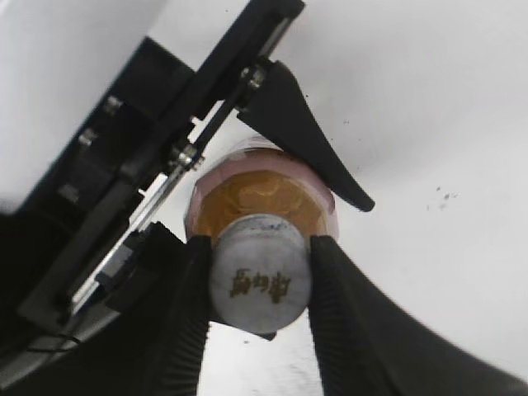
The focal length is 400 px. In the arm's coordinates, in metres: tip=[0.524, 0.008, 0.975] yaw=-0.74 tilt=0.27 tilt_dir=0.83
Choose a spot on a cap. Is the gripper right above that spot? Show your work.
Cap: at (258, 283)
Spot straight below the gripper: (262, 267)
Error right in the picture ≈ -0.001 m
Error up in the picture ≈ 0.001 m
Picture right, in the arm's axes = (cos(yaw), sin(yaw)) = (cos(-0.74), sin(-0.74)) = (0.738, -0.674)
Picture up, in the arm's axes = (-sin(yaw), cos(yaw)) = (0.674, 0.738)
Move = error right * picture right + error up * picture up = -0.001 * (0.738, -0.674) + 0.001 * (0.674, 0.738) = (0.000, 0.001) m
Target = tip + move = (0.524, 0.008) + (0.000, 0.001) = (0.524, 0.009) m
Distance to move = sqrt(0.000^2 + 0.001^2) = 0.001 m
Lined up (within 0.02 m)? 0.001 < 0.02, so yes
